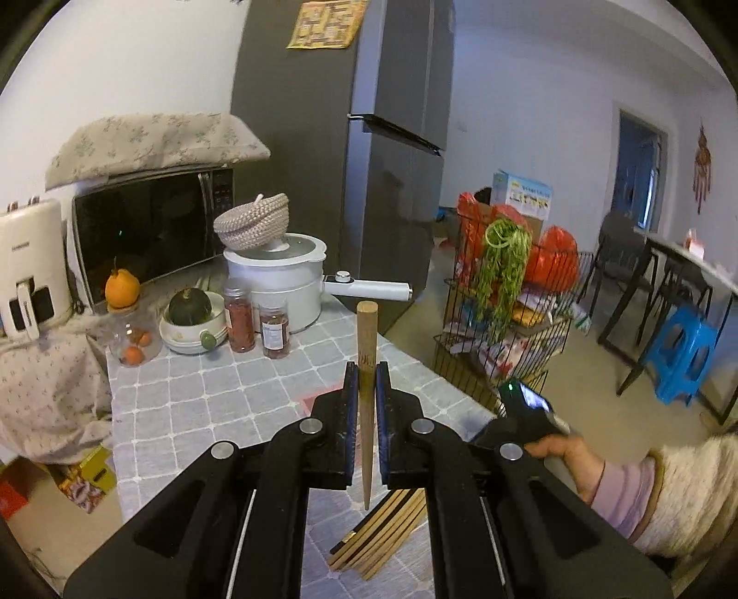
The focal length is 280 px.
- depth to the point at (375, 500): 29.8cm
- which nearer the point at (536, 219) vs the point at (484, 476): The point at (484, 476)
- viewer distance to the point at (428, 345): 117.7cm
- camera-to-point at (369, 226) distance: 76.3cm
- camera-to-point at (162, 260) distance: 53.8cm
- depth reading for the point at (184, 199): 53.9cm
